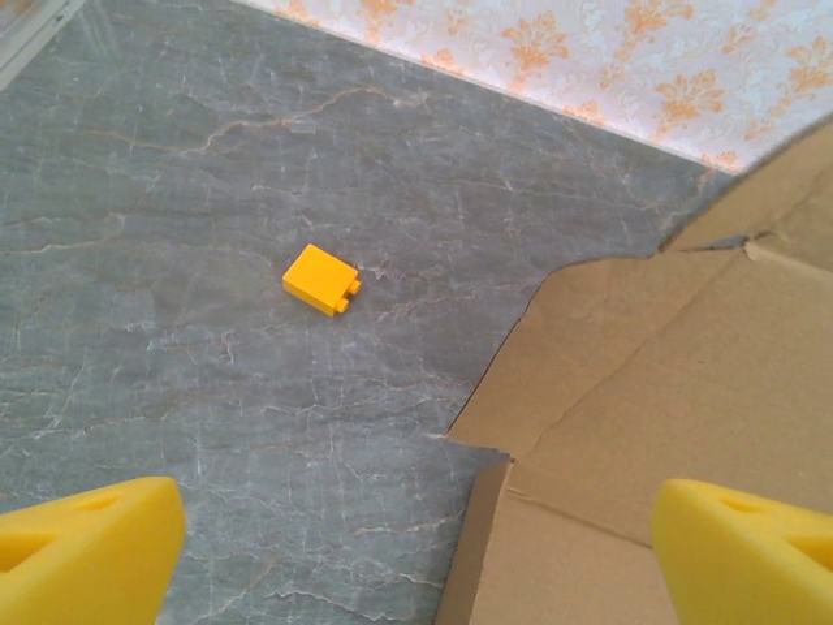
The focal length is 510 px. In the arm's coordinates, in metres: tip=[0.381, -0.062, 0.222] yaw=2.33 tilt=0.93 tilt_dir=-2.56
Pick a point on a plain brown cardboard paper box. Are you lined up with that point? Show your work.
Plain brown cardboard paper box: at (553, 526)
Where the gripper would land if it went straight down: (332, 546)
Error right in the picture ≈ 0.128 m
Error up in the picture ≈ 0.012 m
Picture right, in the arm's axes = (cos(yaw), sin(yaw)) = (cos(2.33), sin(2.33)) = (-0.688, 0.725)
Picture up, in the arm's axes = (-sin(yaw), cos(yaw)) = (-0.725, -0.688)
Move = error right × picture right + error up × picture up = 0.128 × (-0.688, 0.725) + 0.012 × (-0.725, -0.688) = (-0.097, 0.085) m
Goal = tip + move = (0.381, -0.062) + (-0.097, 0.085) = (0.284, 0.023) m
Distance to move = √((-0.097)² + 0.085²) = 0.129 m
Lined up (within 0.02 m)? 0.129 ≥ 0.02, so no
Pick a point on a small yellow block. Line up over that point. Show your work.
Small yellow block: at (322, 280)
Where the gripper would land if it went straight down: (332, 546)
Error right in the picture ≈ -0.018 m
Error up in the picture ≈ 0.155 m
Picture right, in the arm's axes = (cos(yaw), sin(yaw)) = (cos(2.33), sin(2.33)) = (-0.688, 0.725)
Picture up, in the arm's axes = (-sin(yaw), cos(yaw)) = (-0.725, -0.688)
Move = error right × picture right + error up × picture up = -0.018 × (-0.688, 0.725) + 0.155 × (-0.725, -0.688) = (-0.100, -0.120) m
Goal = tip + move = (0.381, -0.062) + (-0.100, -0.120) = (0.281, -0.182) m
Distance to move = √((-0.100)² + (-0.120)²) = 0.156 m
Lined up already (within 0.02 m)? 0.156 ≥ 0.02, so no
